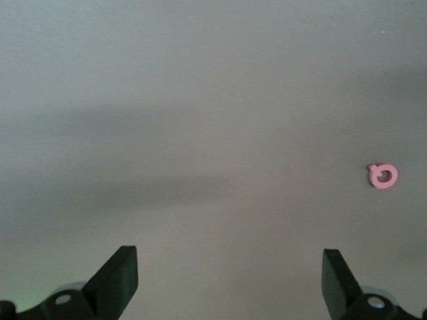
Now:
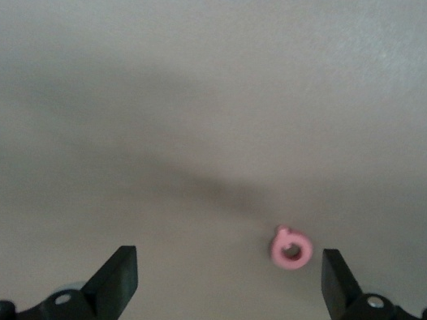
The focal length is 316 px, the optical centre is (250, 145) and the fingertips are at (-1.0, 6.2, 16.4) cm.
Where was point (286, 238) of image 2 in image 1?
[377, 170]
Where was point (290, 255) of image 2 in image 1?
[384, 178]
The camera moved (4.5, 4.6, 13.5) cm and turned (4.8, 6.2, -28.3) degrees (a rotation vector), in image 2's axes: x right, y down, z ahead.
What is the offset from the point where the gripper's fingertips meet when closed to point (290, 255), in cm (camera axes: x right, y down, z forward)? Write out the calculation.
Match in image 1: (384, 178)
Lens distortion: small
Corrected for the turn = (384, 178) rotated by (-4.8, -6.2, 28.3) degrees = (312, 253)
Shift in x = 312 - 290 = 22 px
Pixels from centre = 312 - 250 = 62 px
Depth = (focal length * move right - pixels from centre * move ahead) / shift = (316 * 4.5 - 62 * 13.5) / 22 = (1422 - 837) / 22 = 585 / 22 = 26.6 cm
Right of the camera = (x - centre x) * depth / focal length = (290 - 250) * 26.6 / 316 = 3.4 cm
Down from the camera = (y - centre y) * depth / focal length = (255 - 145) * 26.6 / 316 = 9.3 cm
From the fingertips = (right, down, depth) - fingertips = (3.4, 9.3, 26.6) - (-1.0, 6.2, 16.4) = (4.4, 3.1, 10.2) cm
Between the fingers? no
